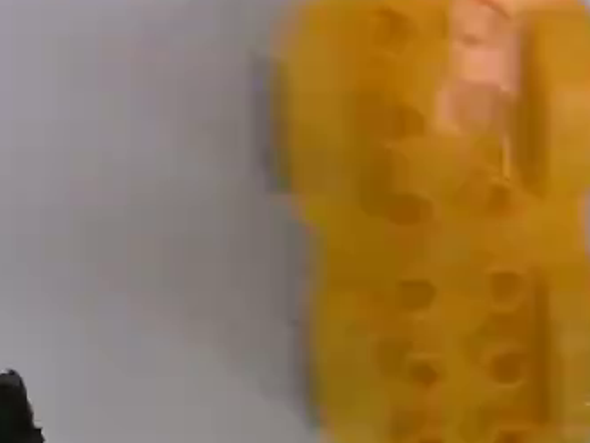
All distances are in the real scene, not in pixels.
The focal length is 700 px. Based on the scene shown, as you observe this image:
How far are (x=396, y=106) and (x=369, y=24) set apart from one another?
0.047 ft

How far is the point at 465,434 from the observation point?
12.8cm

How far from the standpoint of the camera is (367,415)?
12.8 centimetres

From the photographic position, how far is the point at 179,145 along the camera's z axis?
14.5cm

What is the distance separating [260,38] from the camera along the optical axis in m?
0.137

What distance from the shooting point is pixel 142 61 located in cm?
14.0

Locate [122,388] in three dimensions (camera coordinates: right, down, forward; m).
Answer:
(-0.037, 0.036, 0.161)

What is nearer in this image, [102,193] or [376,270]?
[376,270]

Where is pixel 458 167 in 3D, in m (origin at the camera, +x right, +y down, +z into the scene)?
(0.028, -0.009, 0.117)

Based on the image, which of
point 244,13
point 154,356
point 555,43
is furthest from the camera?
point 154,356

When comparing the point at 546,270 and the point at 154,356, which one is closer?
the point at 546,270

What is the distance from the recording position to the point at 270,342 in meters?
0.155

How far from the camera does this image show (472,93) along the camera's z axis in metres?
0.114

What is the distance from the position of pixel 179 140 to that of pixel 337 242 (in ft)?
0.138

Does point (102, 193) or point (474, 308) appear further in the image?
point (102, 193)

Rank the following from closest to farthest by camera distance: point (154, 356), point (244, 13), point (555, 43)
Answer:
point (555, 43), point (244, 13), point (154, 356)

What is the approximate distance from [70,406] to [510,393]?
96 mm

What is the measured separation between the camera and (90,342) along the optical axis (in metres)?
0.159

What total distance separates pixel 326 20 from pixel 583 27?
0.139ft

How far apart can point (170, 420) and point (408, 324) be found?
66 millimetres

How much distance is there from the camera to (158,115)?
5.64 inches

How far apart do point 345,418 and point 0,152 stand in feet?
0.286

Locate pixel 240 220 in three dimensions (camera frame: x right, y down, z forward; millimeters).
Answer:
(-11, 0, 148)
